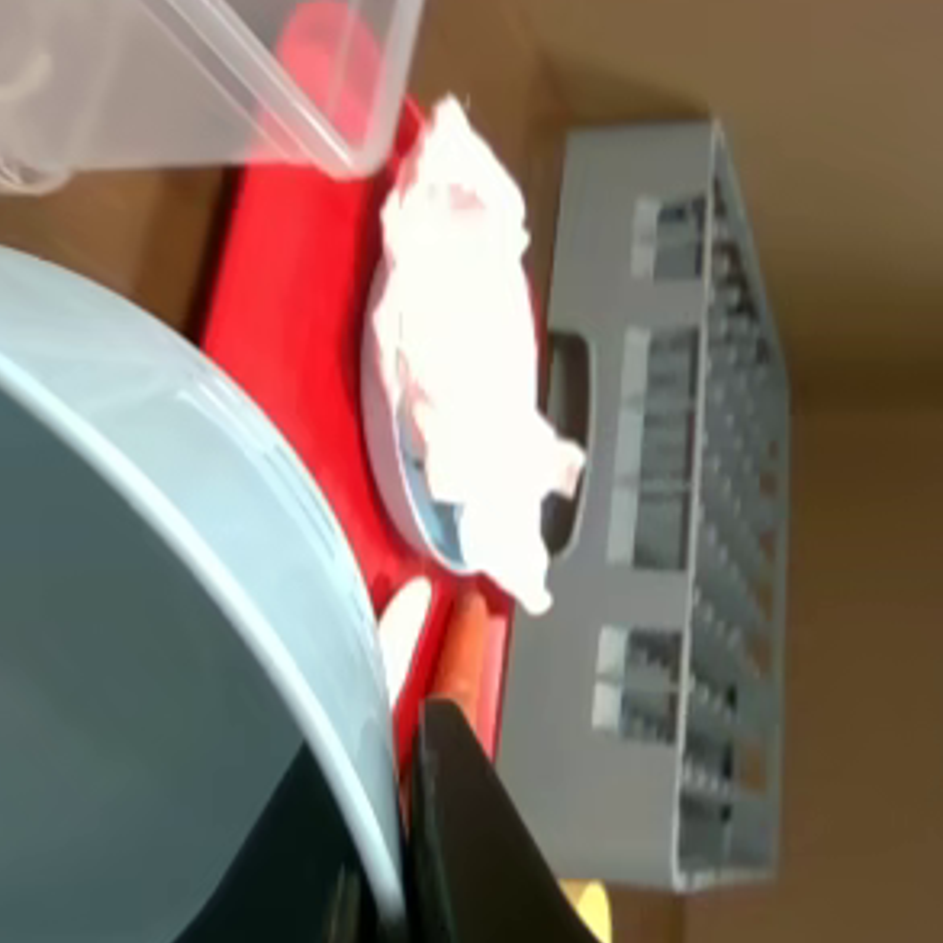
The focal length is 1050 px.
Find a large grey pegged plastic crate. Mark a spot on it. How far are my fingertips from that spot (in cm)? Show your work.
Where the fingertips would meet: pixel (390, 749), depth ≈ 9.5 cm
Large grey pegged plastic crate: pixel (645, 677), depth ≈ 57.7 cm
Forward = object depth - fingertip depth = 57.7 - 9.5 = 48.2 cm
Right of the fingertips ≈ 13.6 cm
Down from the fingertips ≈ 13.1 cm
Straight-line distance = √(forward² + right² + down²) = √(48.2² + 13.6² + 13.1²) = 51.8 cm
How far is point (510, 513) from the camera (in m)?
0.503
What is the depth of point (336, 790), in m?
0.069
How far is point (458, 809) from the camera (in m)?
0.070
